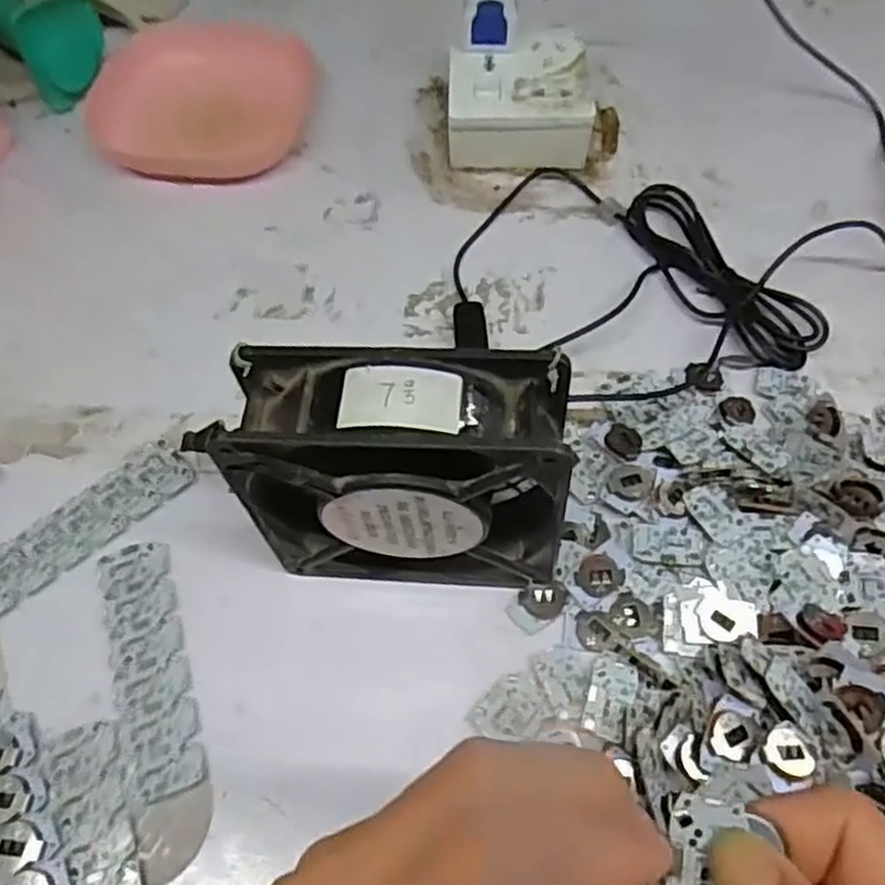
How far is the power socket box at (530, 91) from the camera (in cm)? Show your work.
Edges: (448, 103), (595, 103)
Actual size ≈ 9.3 cm
Size in pixels = 595 − 448 = 147 px
Focal length ≈ 760 px
Depth = focal length × actual size ÷ size in pixels = 760 × 9.3 ÷ 147 = 48.1 cm
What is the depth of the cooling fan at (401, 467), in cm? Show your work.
Edges: (180, 447), (574, 464)
Actual size ≈ 15.5 cm
Size in pixels = √((574 − 180)² + (464 − 447)²) = 394 px
Depth = focal length × actual size ÷ size in pixels = 760 × 15.5 ÷ 394 = 29.9 cm
